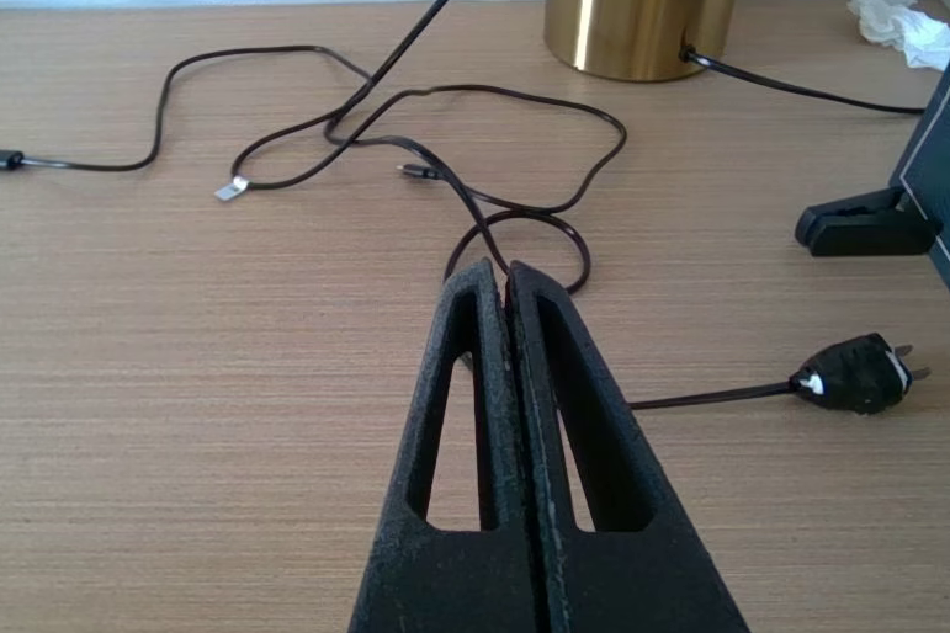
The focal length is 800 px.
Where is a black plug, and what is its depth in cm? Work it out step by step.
Pixel: (855, 377)
Endpoints: (847, 340), (872, 412)
Apparent span = √((872 - 847)² + (412 - 340)²) = 76 px
True span ≈ 3.3 cm
Depth = focal length × true span / apparent span = 800 × 3.3 / 76 = 34.7 cm
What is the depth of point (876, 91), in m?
0.503
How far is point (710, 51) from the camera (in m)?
0.513
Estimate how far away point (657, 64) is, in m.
0.506
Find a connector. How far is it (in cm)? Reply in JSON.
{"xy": [1, 159], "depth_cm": 46.4}
